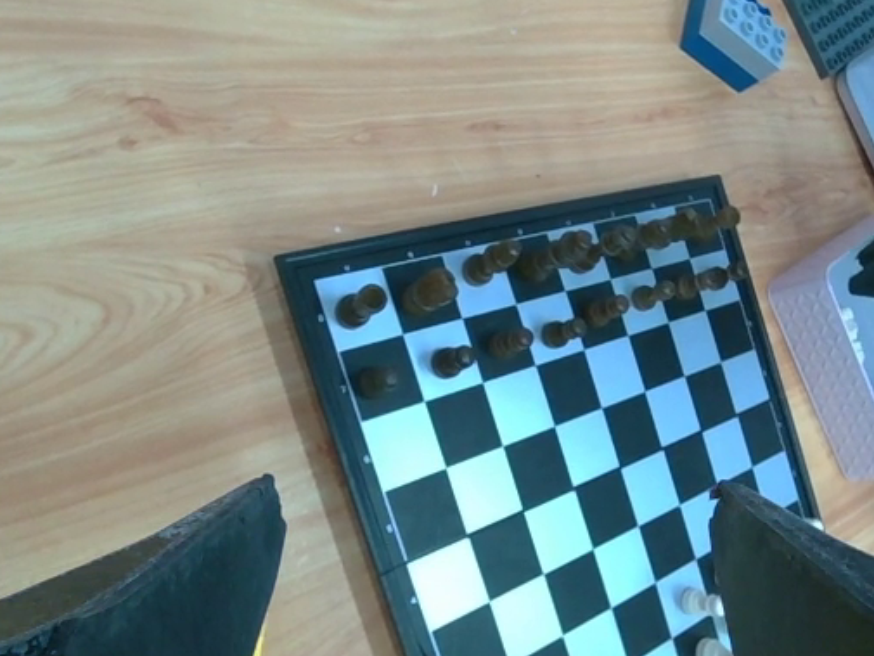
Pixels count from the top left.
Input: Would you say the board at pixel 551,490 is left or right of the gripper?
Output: right
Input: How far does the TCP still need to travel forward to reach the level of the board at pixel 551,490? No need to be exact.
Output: 0.14 metres
